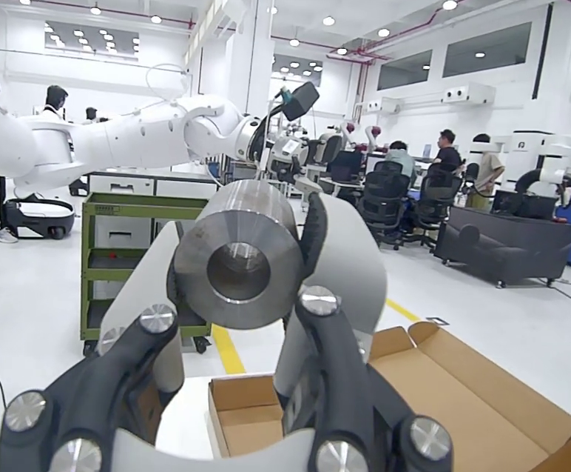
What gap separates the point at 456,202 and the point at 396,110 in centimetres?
379.4

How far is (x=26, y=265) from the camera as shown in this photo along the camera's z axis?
2423 millimetres

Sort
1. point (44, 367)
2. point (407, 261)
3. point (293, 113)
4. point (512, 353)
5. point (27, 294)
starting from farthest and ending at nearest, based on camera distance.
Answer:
point (407, 261), point (512, 353), point (27, 294), point (44, 367), point (293, 113)

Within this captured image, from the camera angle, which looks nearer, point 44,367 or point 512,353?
point 44,367

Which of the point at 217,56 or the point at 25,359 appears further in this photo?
the point at 217,56

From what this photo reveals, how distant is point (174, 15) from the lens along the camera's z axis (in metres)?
6.207

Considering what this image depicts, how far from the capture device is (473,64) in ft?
21.849

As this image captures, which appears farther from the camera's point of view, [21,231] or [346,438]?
[21,231]

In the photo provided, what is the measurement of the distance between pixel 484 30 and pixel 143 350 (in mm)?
7995

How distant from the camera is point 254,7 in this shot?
462.6cm

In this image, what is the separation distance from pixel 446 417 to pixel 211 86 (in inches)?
267.28

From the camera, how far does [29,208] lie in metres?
3.030

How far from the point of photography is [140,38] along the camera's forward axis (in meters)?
6.086

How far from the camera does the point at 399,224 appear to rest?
4208 mm

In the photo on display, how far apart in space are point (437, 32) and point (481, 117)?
1.833 meters

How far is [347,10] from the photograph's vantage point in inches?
244.48

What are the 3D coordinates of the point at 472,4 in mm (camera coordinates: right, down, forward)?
(3048, -3750, 5900)

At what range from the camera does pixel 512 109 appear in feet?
20.242

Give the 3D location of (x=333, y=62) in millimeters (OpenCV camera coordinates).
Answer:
(923, -3411, 6989)

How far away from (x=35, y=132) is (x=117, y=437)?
0.603m

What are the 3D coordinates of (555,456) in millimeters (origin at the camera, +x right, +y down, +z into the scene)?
(287, 235, 405)

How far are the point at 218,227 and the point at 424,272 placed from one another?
3644 mm

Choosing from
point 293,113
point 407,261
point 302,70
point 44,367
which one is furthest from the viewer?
point 302,70
